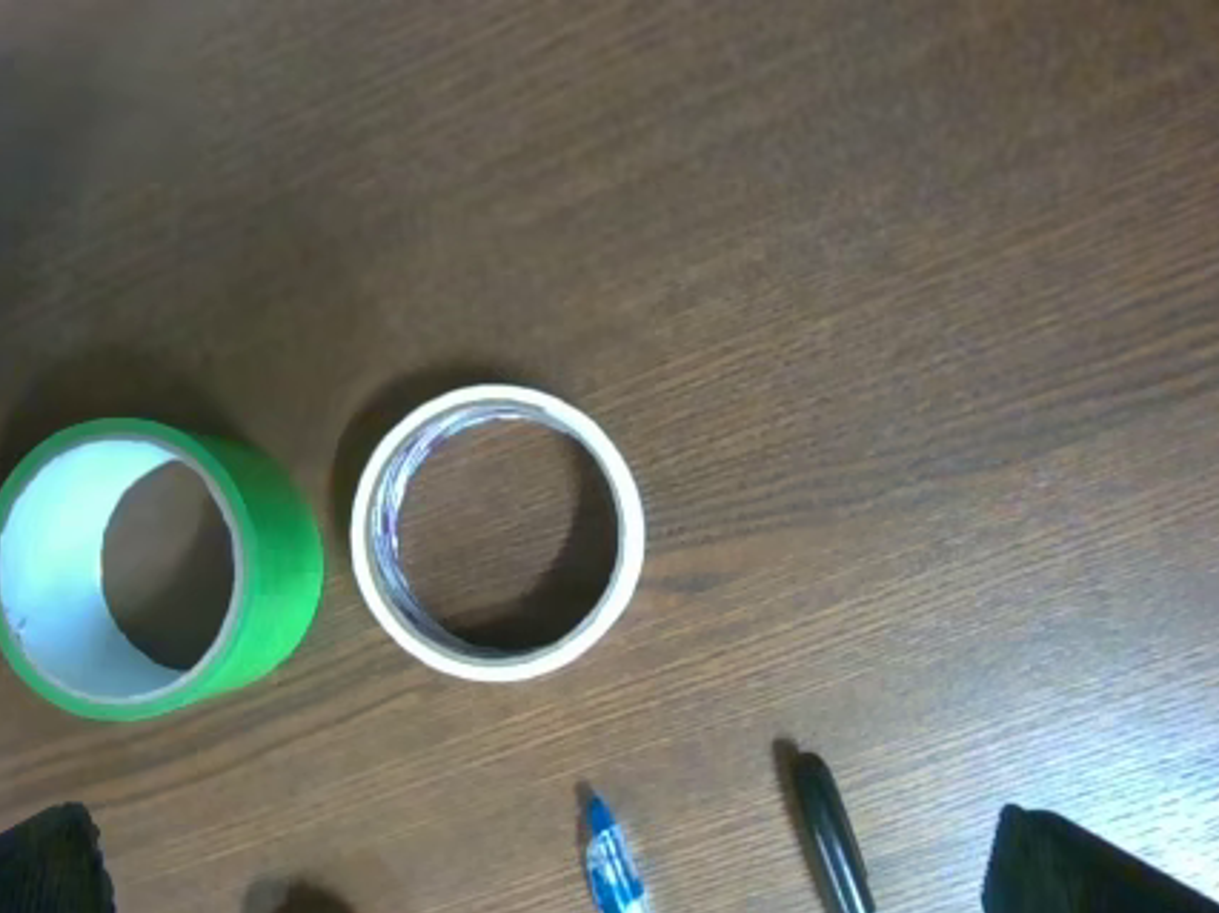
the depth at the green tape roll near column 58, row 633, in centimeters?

29.5 cm

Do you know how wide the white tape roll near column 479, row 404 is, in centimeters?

9.1 cm

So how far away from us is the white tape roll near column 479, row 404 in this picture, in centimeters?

28.9 cm

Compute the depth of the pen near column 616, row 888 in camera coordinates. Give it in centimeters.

29.4 cm

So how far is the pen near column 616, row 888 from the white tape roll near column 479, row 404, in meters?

0.159 m

